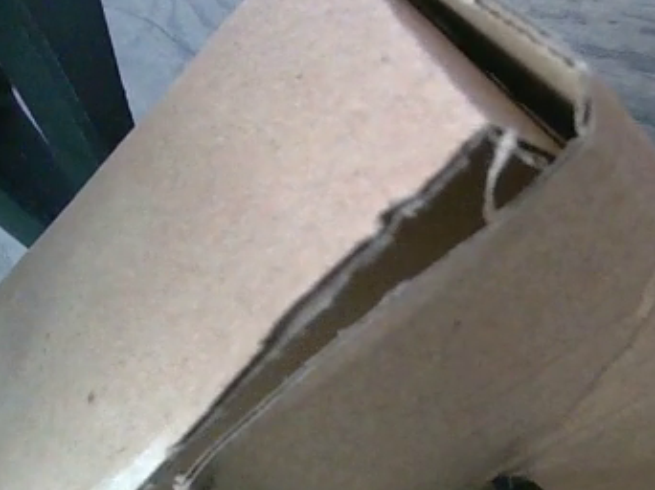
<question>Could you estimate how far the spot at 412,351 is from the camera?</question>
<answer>approximately 6 cm</answer>
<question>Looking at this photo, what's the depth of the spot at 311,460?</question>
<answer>approximately 7 cm</answer>
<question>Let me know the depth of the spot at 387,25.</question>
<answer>approximately 7 cm</answer>
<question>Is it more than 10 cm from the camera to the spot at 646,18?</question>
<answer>yes</answer>
